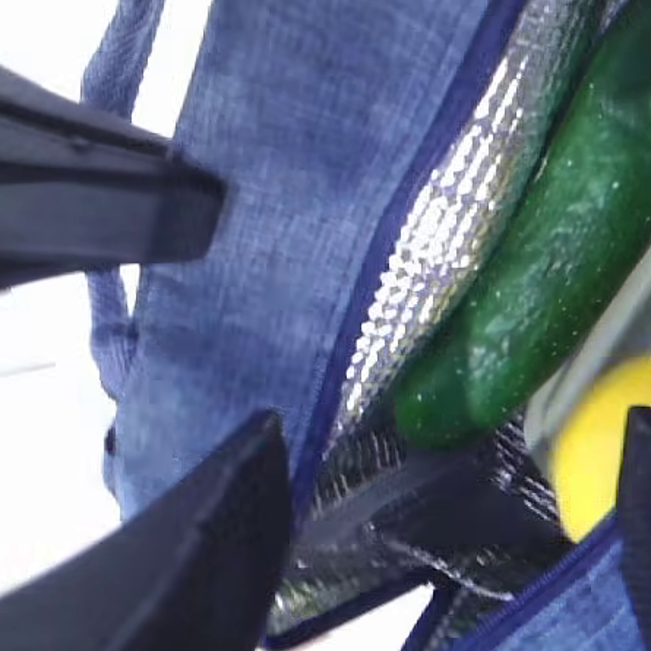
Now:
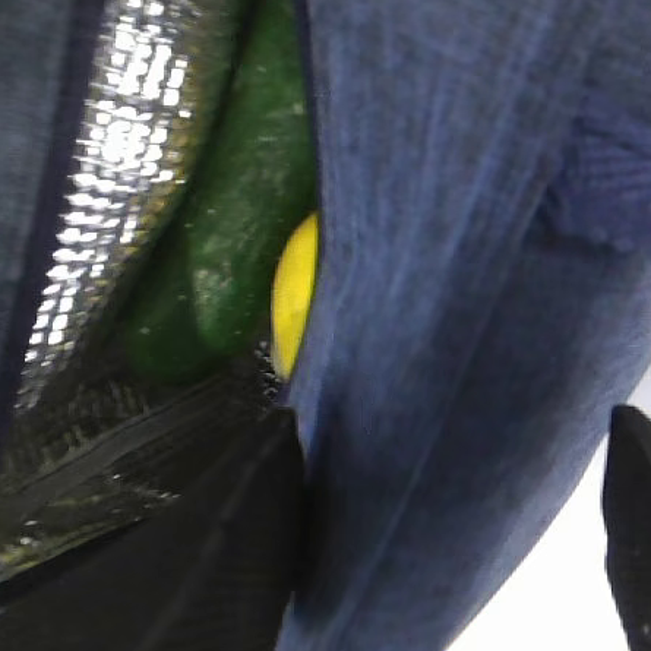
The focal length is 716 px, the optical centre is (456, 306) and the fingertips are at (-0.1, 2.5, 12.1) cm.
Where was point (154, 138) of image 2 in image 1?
[460, 227]
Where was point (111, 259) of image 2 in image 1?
[406, 337]
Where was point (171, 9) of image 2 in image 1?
[498, 111]
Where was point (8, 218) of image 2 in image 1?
[329, 296]
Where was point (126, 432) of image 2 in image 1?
[382, 484]
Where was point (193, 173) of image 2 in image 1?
[487, 259]
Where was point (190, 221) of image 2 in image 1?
[477, 301]
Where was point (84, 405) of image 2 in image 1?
[350, 457]
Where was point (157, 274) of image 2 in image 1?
[437, 349]
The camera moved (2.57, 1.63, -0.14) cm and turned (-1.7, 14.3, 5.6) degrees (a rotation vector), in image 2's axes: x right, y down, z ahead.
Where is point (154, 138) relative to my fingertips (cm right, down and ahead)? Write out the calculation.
In image 1: (460, 227)
Lens distortion: small
With the camera's turn undone = (460, 227) rotated by (1.7, -14.3, -5.6) degrees = (268, 211)
Disparity in x = 268 − 154 = 114 px
Pixels from centre = 268 − 456 = -188 px
Depth = (focal length × move right − pixels from centre × move ahead) / disparity = (716 × 2.57 − (-188) × (-0.14)) / 114 = (1840.12 − 26.32) / 114 = 1813.8 / 114 = 15.9 cm
Right of the camera = (x − centre x) × depth / focal length = (154 − 456) × 15.9 / 716 = -6.7 cm
Down from the camera = (y − centre y) × depth / focal length = (138 − 306) × 15.9 / 716 = -3.7 cm
Offset = (right, down, depth) − fingertips = (-6.7, -3.7, 15.9) − (-0.1, 2.5, 12.1) = (-6.6, -6.2, 3.8) cm
Would the fingertips close on that exact spot? no
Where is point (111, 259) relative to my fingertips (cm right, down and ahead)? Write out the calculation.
In image 1: (406, 337)
Lens distortion: small
With the camera's turn undone = (406, 337) rotated by (1.7, -14.3, -5.6) degrees = (222, 331)
Disparity in x = 222 − 111 = 111 px
Pixels from centre = 222 − 456 = -234 px
Depth = (focal length × move right − pixels from centre × move ahead) / disparity = (716 × 2.57 − (-234) × (-0.14)) / 111 = (1840.12 − 32.76) / 111 = 1807.36 / 111 = 16.3 cm
Right of the camera = (x − centre x) × depth / focal length = (111 − 456) × 16.3 / 716 = -7.9 cm
Down from the camera = (y − centre y) × depth / focal length = (259 − 306) × 16.3 / 716 = -1.1 cm
Offset = (right, down, depth) − fingertips = (-7.9, -1.1, 16.3) − (-0.1, 2.5, 12.1) = (-7.8, -3.6, 4.2) cm
Would the fingertips close on that exact spot? no
